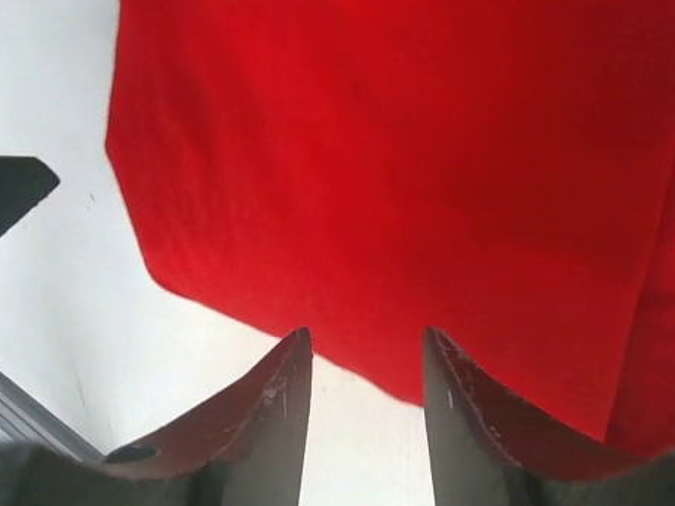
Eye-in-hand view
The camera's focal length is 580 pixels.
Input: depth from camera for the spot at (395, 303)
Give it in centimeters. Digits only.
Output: 24.0
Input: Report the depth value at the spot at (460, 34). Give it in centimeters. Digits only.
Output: 18.2
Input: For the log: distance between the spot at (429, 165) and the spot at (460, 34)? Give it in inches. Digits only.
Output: 1.8
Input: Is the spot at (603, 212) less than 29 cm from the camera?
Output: yes
